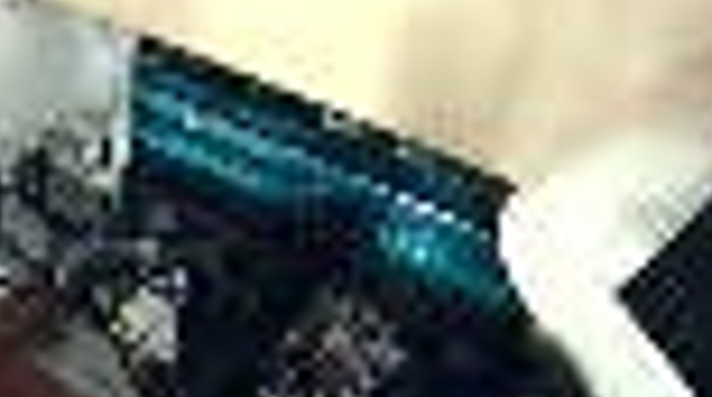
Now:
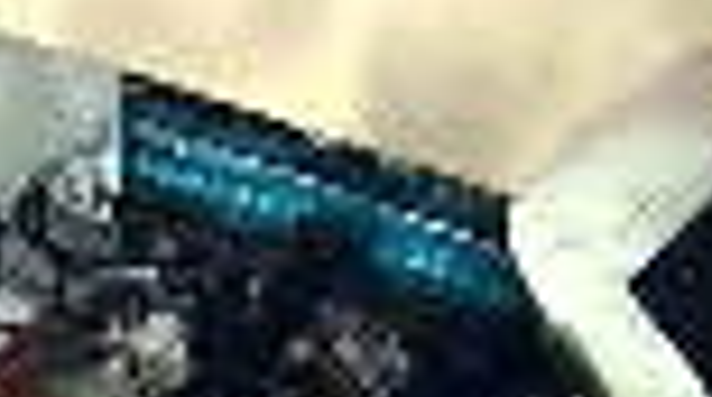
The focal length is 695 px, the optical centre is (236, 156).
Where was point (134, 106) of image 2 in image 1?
[148, 75]
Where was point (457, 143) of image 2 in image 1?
[475, 129]
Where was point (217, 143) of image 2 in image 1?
[227, 116]
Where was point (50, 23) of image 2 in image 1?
out of view
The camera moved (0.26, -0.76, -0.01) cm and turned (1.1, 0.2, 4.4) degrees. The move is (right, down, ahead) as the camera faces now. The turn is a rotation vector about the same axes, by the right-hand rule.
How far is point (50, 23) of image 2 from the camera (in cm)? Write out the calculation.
Match in image 1: out of view, so can't triangulate
Depth ≈ 40.4 cm
